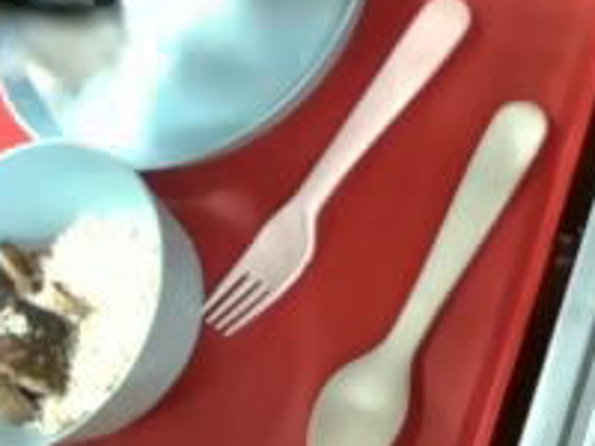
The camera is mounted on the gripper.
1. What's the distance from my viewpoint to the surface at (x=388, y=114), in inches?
The surface at (x=388, y=114) sits about 14.8 in away.
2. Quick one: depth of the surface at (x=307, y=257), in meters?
The surface at (x=307, y=257) sits about 0.378 m away.
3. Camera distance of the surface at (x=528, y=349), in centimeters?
That's 32.5 cm.
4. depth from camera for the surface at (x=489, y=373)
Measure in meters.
It's roughly 0.333 m from the lens.
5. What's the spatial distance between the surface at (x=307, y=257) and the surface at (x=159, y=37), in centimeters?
Roughly 13.8 cm in a straight line.
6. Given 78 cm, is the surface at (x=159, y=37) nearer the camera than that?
yes
